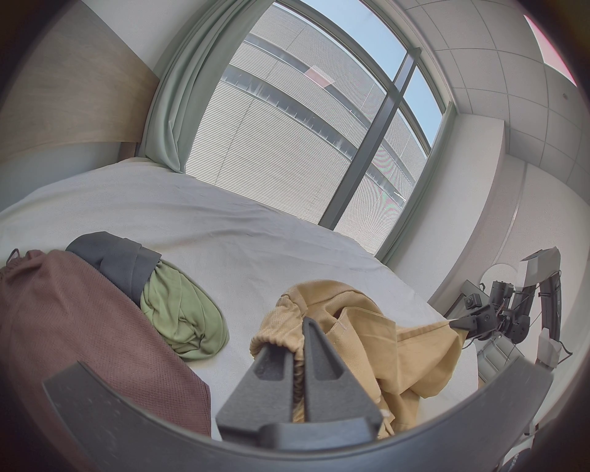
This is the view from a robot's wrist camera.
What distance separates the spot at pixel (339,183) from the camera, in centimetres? 146 cm
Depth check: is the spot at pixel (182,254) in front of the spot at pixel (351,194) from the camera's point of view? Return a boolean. true
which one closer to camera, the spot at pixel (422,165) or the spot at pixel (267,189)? the spot at pixel (267,189)
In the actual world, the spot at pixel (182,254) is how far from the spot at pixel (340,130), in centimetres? 148 cm
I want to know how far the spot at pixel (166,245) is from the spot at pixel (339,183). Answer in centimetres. 147 cm
